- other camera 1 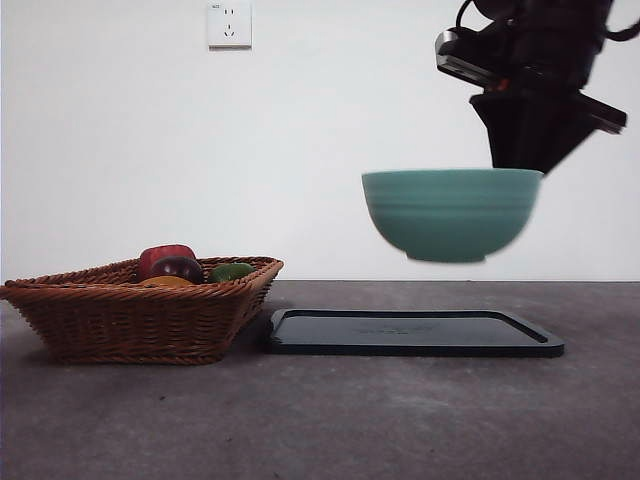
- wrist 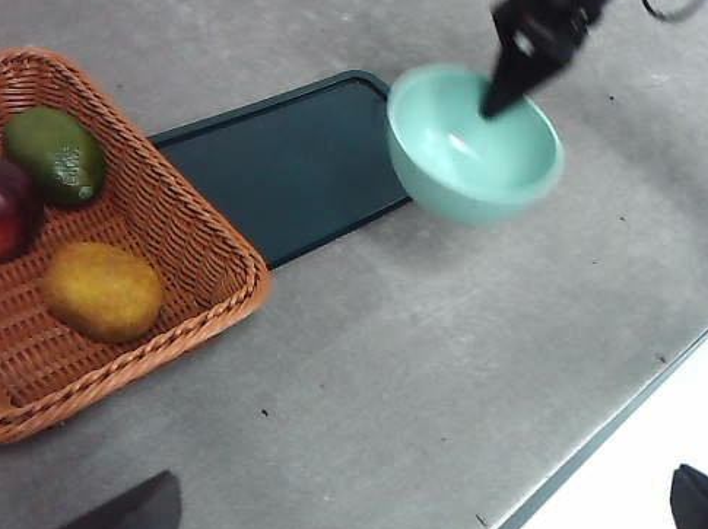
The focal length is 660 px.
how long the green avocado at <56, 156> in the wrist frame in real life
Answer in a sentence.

The length of the green avocado at <56, 156> in the wrist frame is about 7.3 cm.

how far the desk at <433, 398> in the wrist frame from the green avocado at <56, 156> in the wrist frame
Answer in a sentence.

distance from the desk at <433, 398> in the wrist frame to the green avocado at <56, 156> in the wrist frame is roughly 30.4 cm

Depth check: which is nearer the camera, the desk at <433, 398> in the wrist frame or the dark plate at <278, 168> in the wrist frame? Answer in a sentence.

In the depth comparison of the desk at <433, 398> in the wrist frame and the dark plate at <278, 168> in the wrist frame, the closer one is the desk.

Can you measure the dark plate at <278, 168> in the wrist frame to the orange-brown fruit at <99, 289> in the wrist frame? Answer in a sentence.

The 3D distance between the dark plate at <278, 168> in the wrist frame and the orange-brown fruit at <99, 289> in the wrist frame comes to 21.4 cm.

